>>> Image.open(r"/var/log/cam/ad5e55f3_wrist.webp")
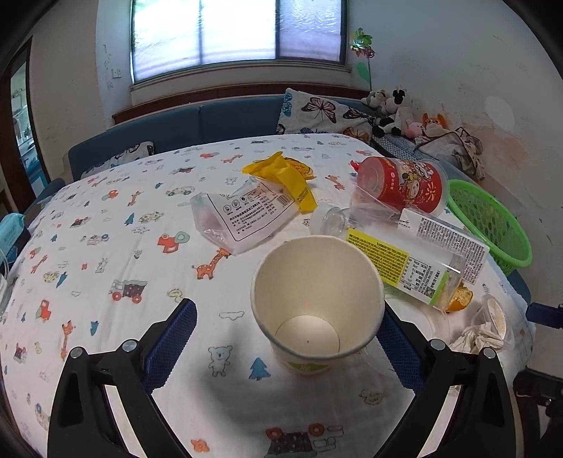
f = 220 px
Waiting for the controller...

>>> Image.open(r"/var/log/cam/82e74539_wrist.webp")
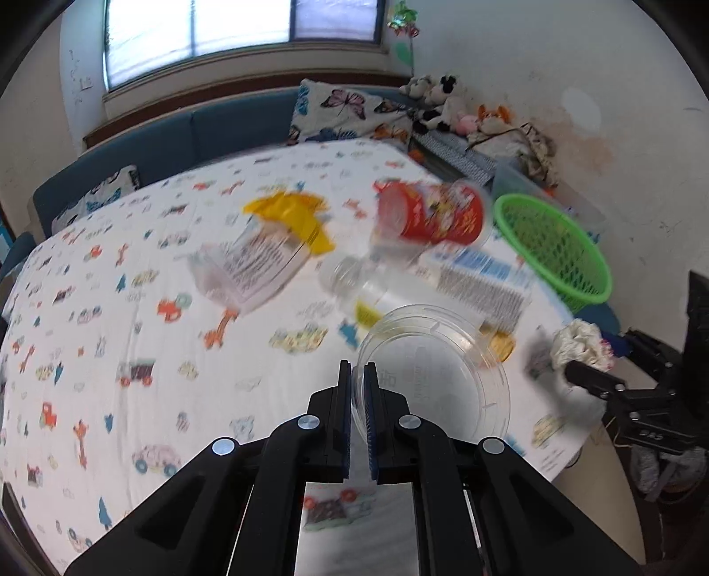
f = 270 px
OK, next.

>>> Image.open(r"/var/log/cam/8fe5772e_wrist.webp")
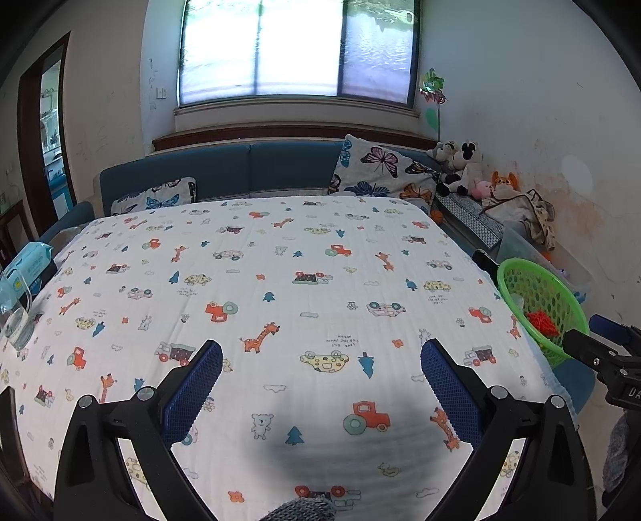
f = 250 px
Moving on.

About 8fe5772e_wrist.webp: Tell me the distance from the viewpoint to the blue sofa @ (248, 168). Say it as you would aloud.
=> One hundred twenty centimetres
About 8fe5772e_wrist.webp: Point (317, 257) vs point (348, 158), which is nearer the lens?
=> Point (317, 257)
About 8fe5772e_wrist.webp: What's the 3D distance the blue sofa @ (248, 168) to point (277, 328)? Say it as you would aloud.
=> One hundred fifteen centimetres
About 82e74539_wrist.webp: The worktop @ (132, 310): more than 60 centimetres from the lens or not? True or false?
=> False
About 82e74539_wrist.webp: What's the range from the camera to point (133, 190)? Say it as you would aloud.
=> Eighty-three centimetres
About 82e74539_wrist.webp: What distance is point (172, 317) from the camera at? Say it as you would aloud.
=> Twenty-four centimetres
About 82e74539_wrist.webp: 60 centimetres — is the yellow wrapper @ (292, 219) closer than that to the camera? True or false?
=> True
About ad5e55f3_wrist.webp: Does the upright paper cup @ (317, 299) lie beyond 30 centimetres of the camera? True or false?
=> False
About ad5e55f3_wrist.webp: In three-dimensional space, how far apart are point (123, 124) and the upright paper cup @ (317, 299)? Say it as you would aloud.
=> One hundred fifty-one centimetres
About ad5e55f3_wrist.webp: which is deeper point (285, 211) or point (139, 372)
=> Point (285, 211)
